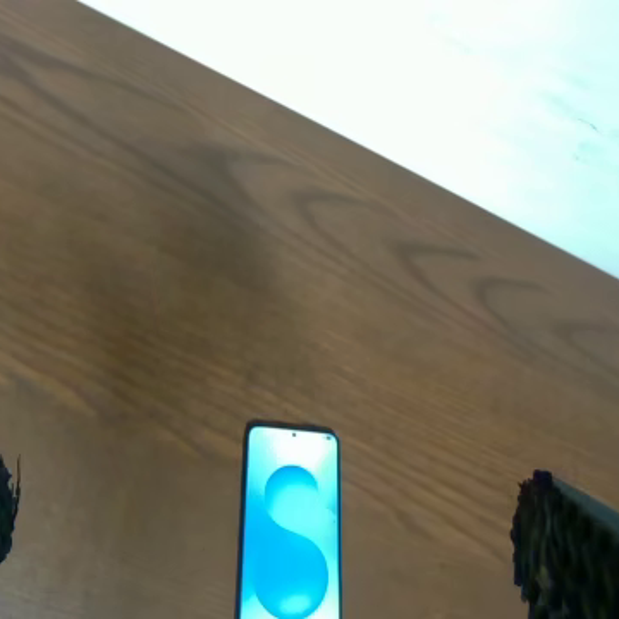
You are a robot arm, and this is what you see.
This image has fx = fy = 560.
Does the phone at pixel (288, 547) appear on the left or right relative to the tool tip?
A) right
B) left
A) right
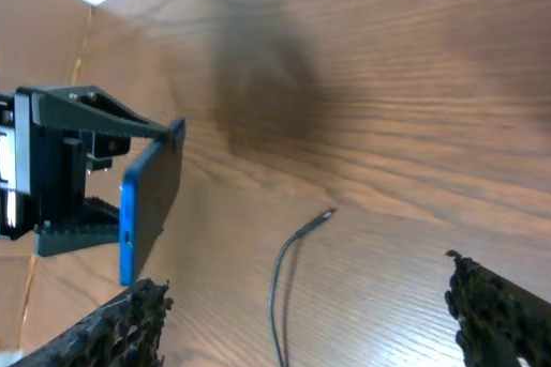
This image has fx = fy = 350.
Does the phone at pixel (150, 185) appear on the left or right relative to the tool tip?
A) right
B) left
B) left
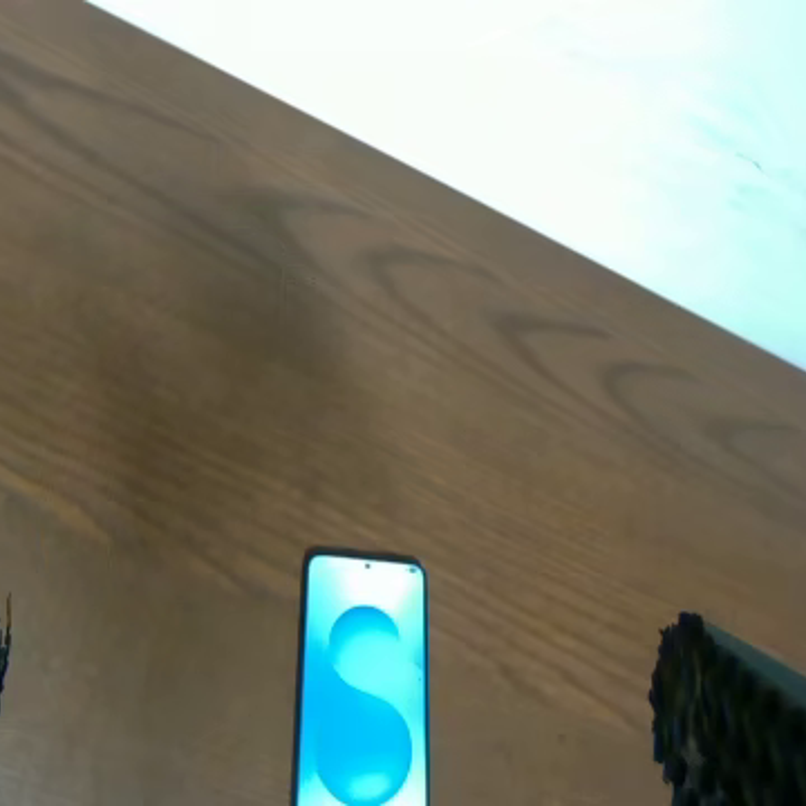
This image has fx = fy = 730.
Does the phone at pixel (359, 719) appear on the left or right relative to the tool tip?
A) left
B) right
B) right
